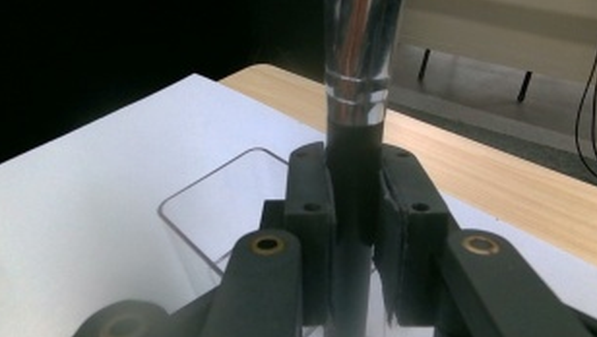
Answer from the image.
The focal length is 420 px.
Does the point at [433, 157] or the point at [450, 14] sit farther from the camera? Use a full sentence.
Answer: Of the pair the point at [433, 157] and the point at [450, 14], the one farther out is the point at [450, 14].
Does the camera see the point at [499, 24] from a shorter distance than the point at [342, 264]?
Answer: No
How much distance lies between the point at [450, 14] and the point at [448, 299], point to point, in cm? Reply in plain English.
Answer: Straight-line distance, the point at [450, 14] to the point at [448, 299]: 147.8 cm.
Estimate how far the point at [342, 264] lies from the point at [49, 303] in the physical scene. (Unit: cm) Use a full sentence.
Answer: The distance from the point at [49, 303] to the point at [342, 264] is 26.4 cm.
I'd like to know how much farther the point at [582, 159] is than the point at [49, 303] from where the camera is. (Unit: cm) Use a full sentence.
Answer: The distance from the camera to the point at [582, 159] exceeds that to the point at [49, 303] by 103.7 cm.
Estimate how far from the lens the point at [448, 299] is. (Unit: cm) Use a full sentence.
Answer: The distance between the lens and the point at [448, 299] is 7.1 cm.
